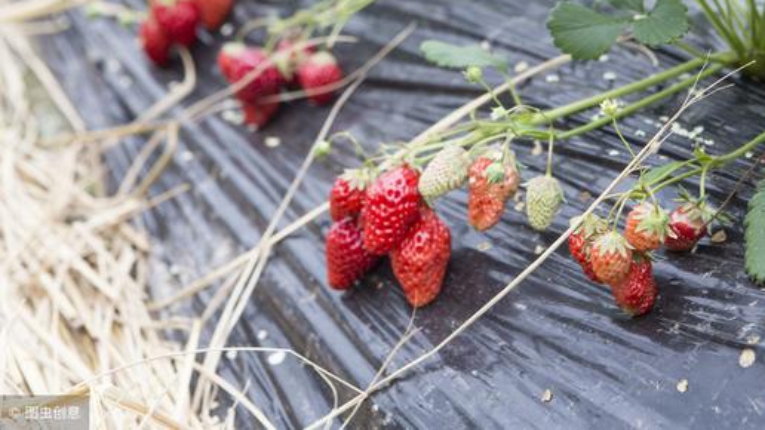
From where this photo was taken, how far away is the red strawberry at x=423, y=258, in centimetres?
Approximately 66.4 centimetres.

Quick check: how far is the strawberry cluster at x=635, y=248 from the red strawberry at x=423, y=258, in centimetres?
Looks like 11.0 centimetres.

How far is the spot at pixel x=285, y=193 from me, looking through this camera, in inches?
31.8 inches or so.

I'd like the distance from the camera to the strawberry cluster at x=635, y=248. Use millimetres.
Roughly 604 millimetres.

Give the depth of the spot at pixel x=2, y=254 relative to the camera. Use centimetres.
Its depth is about 82.4 centimetres.

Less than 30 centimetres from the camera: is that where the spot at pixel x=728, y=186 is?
No

